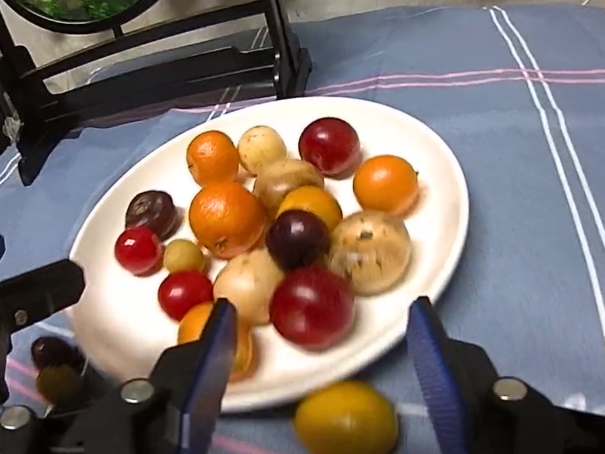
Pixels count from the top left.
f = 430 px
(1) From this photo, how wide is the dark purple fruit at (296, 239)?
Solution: Roughly 30 mm
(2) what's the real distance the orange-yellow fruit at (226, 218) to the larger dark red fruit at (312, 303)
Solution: Roughly 83 mm
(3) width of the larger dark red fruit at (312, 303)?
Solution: Roughly 38 mm
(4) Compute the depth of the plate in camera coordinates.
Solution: Roughly 228 mm
